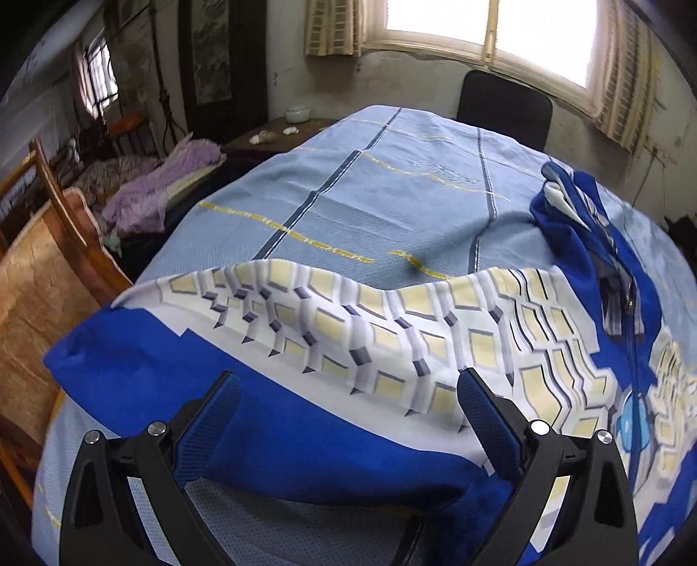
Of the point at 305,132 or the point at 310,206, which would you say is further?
the point at 305,132

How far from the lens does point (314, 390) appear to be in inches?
5.36

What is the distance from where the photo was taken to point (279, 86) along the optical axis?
1.12 m

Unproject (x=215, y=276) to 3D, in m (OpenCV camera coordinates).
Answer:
(-0.084, -0.013, 0.153)

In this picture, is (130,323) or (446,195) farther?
(446,195)

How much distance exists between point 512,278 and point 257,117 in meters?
1.54

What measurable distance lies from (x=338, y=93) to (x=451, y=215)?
4.190 ft

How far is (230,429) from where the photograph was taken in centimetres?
11.4

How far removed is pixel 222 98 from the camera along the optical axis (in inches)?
41.68

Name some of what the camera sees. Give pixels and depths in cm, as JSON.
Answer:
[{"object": "zip jacket", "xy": [392, 330], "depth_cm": 14.2}, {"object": "black chair", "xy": [505, 109], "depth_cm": 79.3}, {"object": "light blue sheet", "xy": [370, 186], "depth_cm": 25.3}]

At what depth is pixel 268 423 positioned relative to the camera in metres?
0.12

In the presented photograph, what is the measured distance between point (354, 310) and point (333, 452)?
0.244ft

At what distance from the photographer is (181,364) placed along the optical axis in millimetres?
130

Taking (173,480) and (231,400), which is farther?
(231,400)

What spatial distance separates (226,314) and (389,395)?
10.5cm

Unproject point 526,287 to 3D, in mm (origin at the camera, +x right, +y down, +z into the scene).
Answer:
(129, -7, 166)

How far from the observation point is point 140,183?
89.4 centimetres

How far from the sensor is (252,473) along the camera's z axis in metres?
0.10
